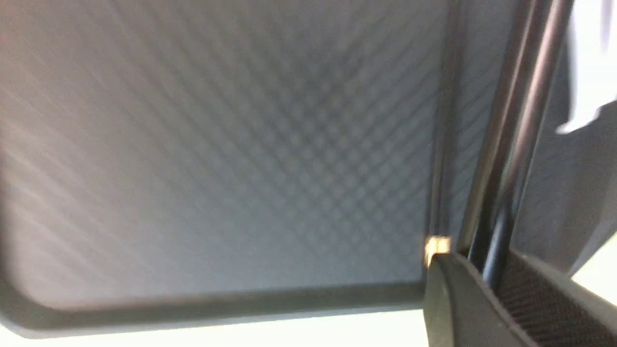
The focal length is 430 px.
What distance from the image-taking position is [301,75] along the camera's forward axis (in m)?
0.241

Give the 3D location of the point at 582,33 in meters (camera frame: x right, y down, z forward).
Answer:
(0.182, -0.098, 0.293)

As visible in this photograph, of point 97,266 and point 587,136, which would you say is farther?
point 587,136

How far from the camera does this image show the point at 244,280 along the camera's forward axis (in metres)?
0.271

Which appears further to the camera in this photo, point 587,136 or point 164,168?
point 587,136

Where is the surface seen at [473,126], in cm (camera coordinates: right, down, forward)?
(11.0, -3.5, 29.4)

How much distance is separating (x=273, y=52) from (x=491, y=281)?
0.163m

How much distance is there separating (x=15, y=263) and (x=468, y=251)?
0.762 ft

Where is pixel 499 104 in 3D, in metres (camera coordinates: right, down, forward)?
(0.049, -0.019, 0.113)

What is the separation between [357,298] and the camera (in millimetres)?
296

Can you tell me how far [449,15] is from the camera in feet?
0.864

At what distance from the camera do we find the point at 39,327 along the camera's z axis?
0.247m

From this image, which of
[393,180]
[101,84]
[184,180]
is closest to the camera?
[101,84]

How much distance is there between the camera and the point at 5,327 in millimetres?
251

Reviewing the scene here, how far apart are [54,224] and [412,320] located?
24.5cm

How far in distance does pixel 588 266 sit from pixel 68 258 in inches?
15.72

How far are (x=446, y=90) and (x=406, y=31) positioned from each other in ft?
0.154

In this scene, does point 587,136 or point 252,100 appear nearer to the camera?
point 252,100

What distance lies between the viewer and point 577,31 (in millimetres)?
292

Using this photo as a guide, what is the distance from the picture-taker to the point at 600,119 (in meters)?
0.319

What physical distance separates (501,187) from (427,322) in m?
0.041

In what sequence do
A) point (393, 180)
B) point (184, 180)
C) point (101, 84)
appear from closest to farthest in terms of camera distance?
point (101, 84) → point (184, 180) → point (393, 180)

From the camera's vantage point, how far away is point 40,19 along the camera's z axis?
0.685 feet
